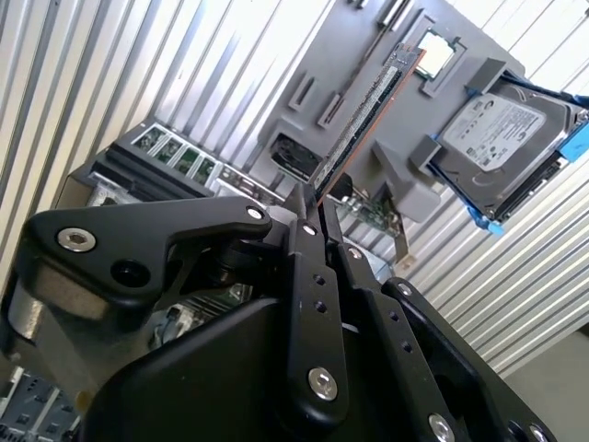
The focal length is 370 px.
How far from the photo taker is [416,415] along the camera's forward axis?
65 millimetres

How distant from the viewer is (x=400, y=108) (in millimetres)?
393

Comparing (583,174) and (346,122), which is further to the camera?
(583,174)

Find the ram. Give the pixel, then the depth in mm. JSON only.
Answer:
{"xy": [369, 116], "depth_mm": 137}

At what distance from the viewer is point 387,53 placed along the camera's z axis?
366 millimetres

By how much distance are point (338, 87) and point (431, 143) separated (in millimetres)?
116

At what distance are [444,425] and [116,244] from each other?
0.070m

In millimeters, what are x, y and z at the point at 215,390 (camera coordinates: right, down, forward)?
(-13, 28, 60)

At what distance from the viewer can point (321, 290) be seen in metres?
0.089

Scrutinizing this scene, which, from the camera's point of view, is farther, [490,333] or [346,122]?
[490,333]

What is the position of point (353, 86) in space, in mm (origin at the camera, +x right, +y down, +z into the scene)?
(63, -140, 380)

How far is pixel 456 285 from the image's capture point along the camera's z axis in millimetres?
521

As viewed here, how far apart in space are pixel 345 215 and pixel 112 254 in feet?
1.343

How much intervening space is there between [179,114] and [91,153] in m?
0.119

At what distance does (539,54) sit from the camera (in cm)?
37.4

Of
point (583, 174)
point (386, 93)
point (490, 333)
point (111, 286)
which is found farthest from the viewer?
point (490, 333)

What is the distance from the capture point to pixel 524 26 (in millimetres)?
361

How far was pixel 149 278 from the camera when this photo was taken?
0.224 feet
